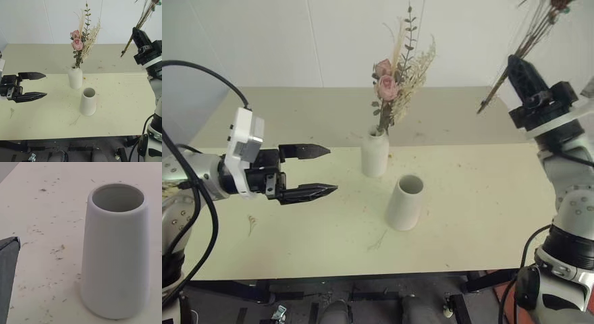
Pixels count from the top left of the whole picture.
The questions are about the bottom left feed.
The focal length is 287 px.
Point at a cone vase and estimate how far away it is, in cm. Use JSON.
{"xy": [115, 250], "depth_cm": 26.1}
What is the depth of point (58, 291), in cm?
34.9
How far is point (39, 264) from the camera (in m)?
0.385
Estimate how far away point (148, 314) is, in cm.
31.9
